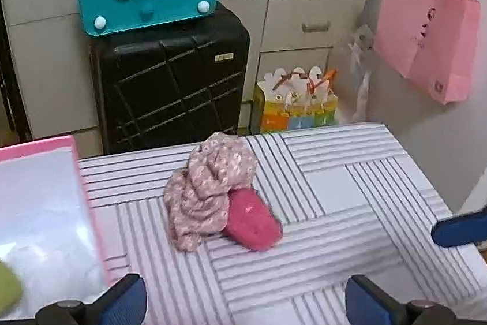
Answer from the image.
### If the photo were rotated a quarter turn clockwise, would the pink bag @ (427, 39) end up nearer the top or bottom?
bottom

### Which side edge, right or left, could the pink bag @ (427, 39) reach with the shorter sideways trip?
right

